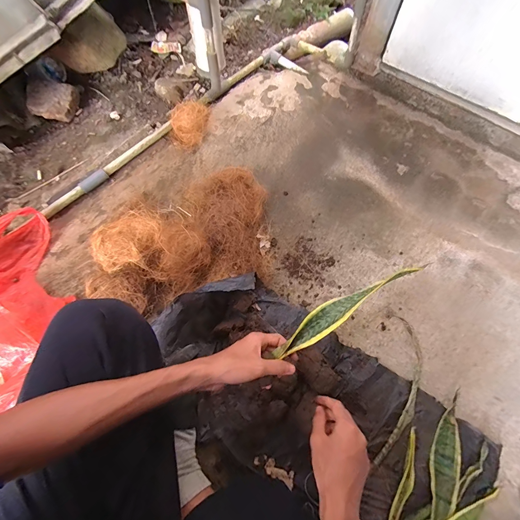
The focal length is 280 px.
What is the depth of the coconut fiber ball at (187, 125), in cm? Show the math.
Edge pixels: (189, 99), (189, 151)
True span ≈ 14.1 cm
Span in pixels = 151 - 99 = 52 px
Depth = focal length × true span / span in pixels = 280 × 14.1 / 52 = 75.9 cm
